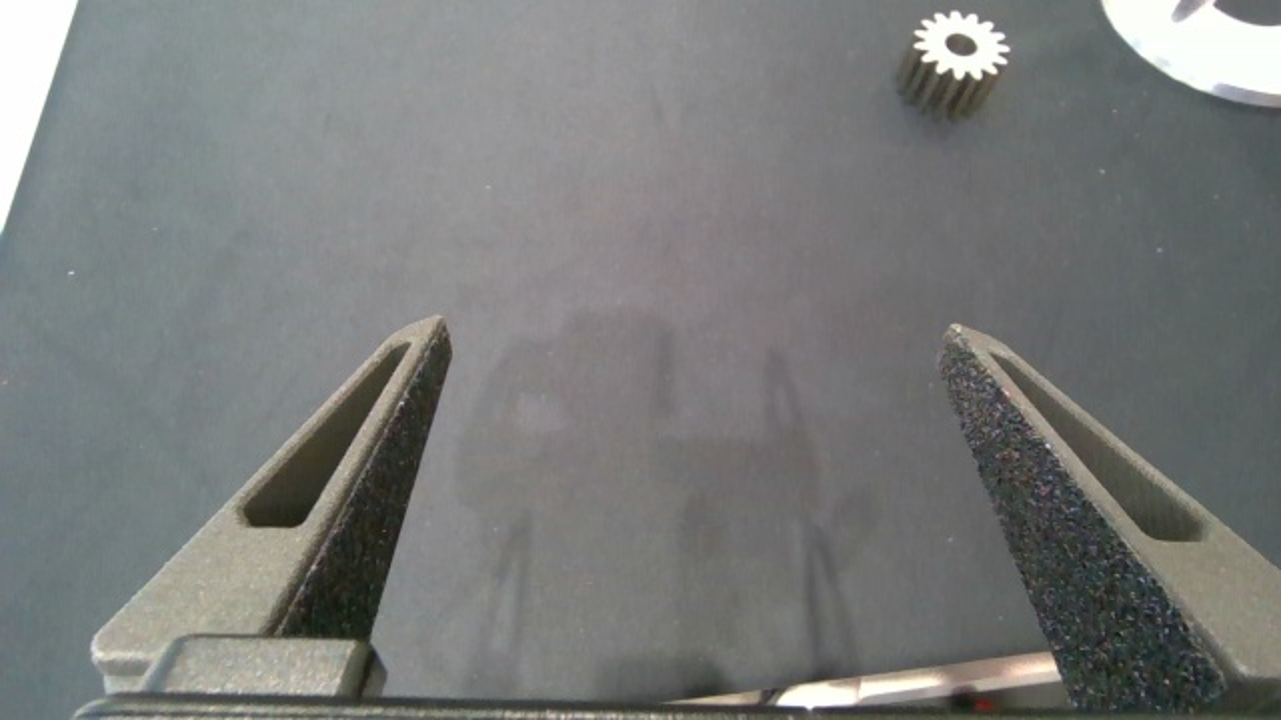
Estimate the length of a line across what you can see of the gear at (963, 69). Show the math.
Physical span ≈ 4.0 cm
Endpoints: (914, 44), (992, 85)
Apparent span = √((992 − 914)² + (85 − 44)²) = 88 px
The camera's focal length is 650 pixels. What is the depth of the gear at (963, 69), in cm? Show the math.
Depth = focal length × physical span ÷ apparent span = 650 × 4.0 ÷ 88 = 29.5 cm
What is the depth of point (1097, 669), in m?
0.08
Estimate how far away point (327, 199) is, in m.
0.28
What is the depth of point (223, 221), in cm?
28.0
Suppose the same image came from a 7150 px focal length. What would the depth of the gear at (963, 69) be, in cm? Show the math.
Depth = focal length × physical span ÷ apparent span = 7150 × 4.0 ÷ 88 = 325.0 cm
